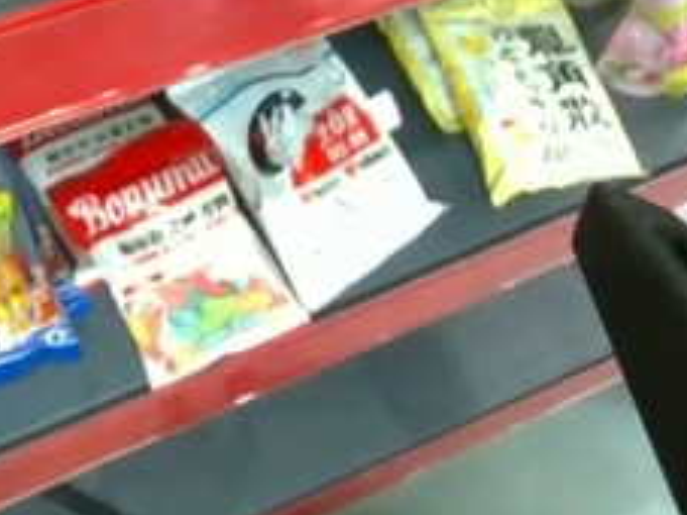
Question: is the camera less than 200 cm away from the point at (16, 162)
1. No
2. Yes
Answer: 2

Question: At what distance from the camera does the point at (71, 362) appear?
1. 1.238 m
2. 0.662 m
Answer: 2

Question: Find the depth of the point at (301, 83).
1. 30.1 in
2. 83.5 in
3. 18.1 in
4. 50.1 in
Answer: 1

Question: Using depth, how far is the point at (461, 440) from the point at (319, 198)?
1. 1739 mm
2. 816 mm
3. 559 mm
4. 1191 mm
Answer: 3

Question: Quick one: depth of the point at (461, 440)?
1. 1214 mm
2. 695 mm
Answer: 1

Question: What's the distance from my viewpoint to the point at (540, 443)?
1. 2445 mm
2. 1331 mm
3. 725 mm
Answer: 2

